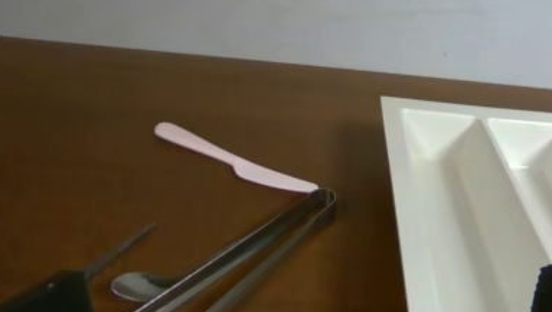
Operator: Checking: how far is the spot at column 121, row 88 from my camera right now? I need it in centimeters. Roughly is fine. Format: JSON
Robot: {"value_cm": 54}
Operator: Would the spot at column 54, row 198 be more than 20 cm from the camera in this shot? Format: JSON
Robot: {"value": true}
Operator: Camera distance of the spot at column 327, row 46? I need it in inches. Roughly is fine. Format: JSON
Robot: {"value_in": 24}
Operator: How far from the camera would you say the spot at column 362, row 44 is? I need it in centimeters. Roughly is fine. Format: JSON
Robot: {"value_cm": 60}
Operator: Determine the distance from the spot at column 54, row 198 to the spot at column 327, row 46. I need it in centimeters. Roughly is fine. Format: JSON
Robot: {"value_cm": 38}
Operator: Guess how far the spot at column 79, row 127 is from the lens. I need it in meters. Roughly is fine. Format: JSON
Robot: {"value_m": 0.47}
